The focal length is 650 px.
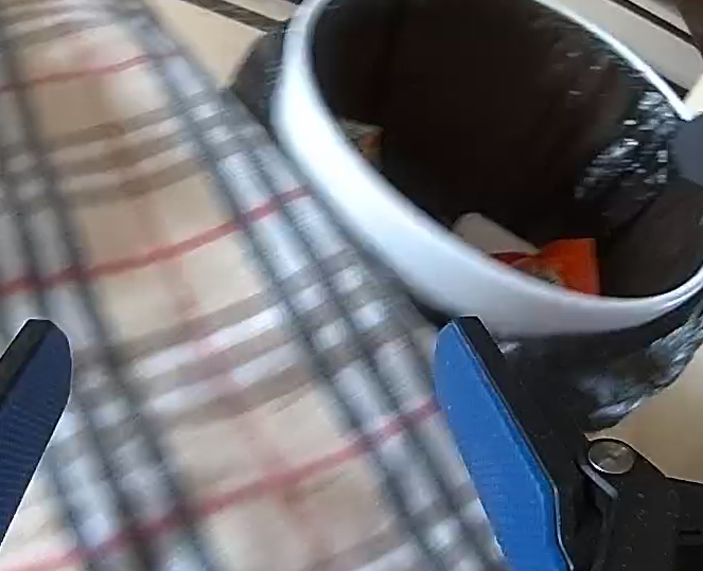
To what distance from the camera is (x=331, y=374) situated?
0.605ft

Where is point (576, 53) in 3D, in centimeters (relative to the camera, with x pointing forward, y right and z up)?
(32.3, 12.5, 11.8)

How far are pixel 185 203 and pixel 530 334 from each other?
4.62 inches

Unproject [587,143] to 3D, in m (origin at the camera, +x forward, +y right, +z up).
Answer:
(0.340, 0.132, 0.073)

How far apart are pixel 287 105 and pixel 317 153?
2.6cm

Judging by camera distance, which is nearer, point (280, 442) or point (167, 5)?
point (280, 442)

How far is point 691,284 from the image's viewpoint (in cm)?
21.7

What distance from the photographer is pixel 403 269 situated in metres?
0.203

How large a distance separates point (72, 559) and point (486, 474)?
0.098 meters

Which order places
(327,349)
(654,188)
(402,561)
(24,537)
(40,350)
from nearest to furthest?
(40,350) → (24,537) → (402,561) → (327,349) → (654,188)

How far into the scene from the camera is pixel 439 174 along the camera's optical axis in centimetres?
39.0

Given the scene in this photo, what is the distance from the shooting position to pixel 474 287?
195 millimetres

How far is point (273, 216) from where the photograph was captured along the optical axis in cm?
20.1

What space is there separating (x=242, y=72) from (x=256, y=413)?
159 millimetres

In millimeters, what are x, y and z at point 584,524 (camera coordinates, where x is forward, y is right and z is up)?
(78, 31, -32)

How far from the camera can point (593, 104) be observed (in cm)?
33.1

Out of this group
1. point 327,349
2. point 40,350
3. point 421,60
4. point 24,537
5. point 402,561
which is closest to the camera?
point 40,350

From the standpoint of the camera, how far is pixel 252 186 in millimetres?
205

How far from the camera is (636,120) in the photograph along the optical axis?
1.026ft

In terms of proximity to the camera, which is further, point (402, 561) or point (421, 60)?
point (421, 60)

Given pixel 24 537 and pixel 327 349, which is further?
pixel 327 349

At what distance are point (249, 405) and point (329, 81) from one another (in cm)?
17.2

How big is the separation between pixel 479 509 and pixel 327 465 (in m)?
0.046
